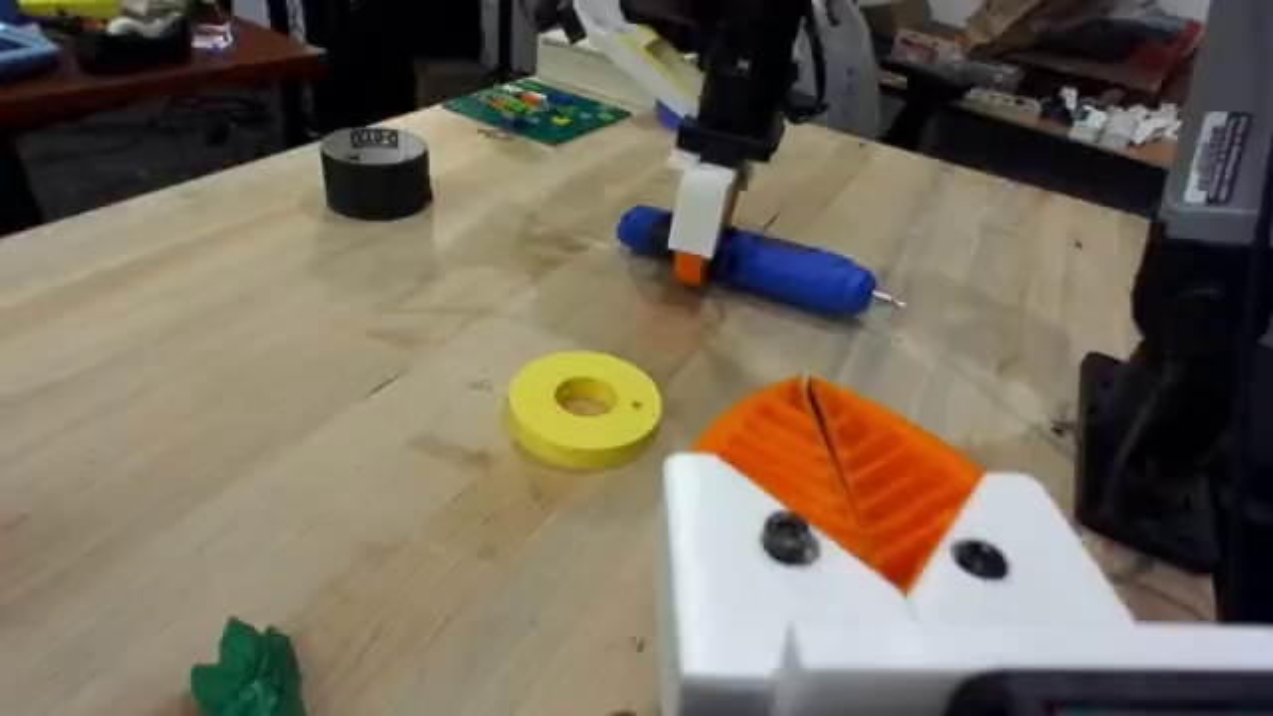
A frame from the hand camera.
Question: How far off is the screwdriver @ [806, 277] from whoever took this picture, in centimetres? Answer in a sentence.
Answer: Along the camera's viewing axis, the screwdriver @ [806, 277] is 54.1 cm out.

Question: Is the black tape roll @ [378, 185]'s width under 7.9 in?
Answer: Yes

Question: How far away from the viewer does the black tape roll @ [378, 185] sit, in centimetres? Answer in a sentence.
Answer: The black tape roll @ [378, 185] appears at a camera distance of 58.1 cm.

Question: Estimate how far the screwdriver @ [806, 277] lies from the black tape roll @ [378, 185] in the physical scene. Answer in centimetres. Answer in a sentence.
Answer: The Euclidean distance from the black tape roll @ [378, 185] to the screwdriver @ [806, 277] measures 34.5 cm.

